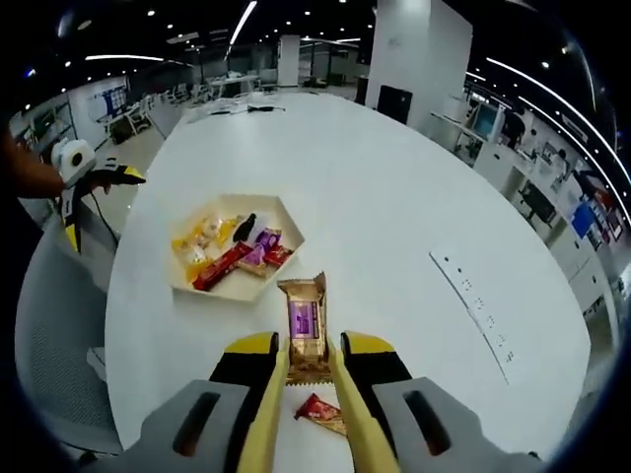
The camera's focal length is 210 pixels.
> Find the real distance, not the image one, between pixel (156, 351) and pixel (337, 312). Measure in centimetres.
approx. 25.9 cm
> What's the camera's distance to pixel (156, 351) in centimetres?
approx. 19.4 cm
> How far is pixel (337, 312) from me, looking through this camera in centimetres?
approx. 26.0 cm
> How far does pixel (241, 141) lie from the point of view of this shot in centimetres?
approx. 61.7 cm
